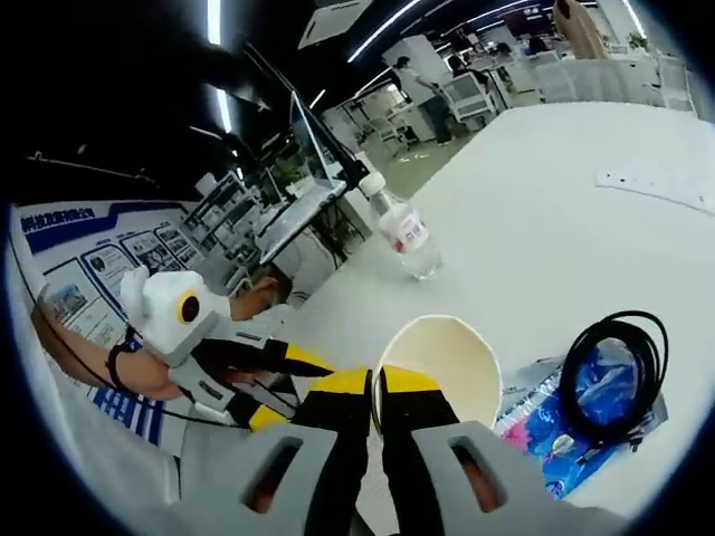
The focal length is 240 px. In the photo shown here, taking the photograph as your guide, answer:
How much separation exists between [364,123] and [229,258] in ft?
12.583

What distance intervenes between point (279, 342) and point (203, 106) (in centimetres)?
393.0

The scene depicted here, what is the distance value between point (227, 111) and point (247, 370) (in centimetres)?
420.6

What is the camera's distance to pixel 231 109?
278.9cm

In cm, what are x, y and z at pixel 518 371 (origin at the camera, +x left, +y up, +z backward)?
(-14.2, -10.3, -17.2)

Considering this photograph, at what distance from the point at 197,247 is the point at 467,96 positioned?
4501 mm

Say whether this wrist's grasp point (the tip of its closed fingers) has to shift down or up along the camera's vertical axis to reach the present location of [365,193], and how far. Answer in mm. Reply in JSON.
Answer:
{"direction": "up", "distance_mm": 142}

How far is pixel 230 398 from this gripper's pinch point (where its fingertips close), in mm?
125

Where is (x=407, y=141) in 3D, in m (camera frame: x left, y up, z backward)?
(-0.758, 2.343, -4.136)

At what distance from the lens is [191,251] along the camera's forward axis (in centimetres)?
303.9

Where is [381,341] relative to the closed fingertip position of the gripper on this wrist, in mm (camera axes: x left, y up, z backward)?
(-8, -57, -193)

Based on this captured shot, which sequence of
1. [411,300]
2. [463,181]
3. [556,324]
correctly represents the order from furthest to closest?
[463,181]
[411,300]
[556,324]

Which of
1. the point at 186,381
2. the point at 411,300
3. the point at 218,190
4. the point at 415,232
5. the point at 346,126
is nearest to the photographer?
the point at 186,381

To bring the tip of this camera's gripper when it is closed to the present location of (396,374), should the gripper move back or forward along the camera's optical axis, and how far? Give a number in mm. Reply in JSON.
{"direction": "back", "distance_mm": 41}

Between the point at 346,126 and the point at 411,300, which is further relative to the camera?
the point at 346,126

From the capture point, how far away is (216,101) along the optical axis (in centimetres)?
232.9

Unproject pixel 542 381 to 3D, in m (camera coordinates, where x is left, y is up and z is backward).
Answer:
(-0.156, -0.107, -0.148)

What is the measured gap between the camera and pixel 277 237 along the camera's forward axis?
54.8cm

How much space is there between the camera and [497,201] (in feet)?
1.264

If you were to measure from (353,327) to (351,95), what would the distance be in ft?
17.356

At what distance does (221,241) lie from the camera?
370.0 centimetres

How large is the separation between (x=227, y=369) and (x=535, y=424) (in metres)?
0.290

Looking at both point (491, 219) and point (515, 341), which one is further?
point (491, 219)

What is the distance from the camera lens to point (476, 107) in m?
2.126

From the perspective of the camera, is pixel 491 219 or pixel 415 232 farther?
pixel 491 219

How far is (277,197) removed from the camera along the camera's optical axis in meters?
1.329

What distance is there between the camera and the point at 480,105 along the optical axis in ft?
6.783
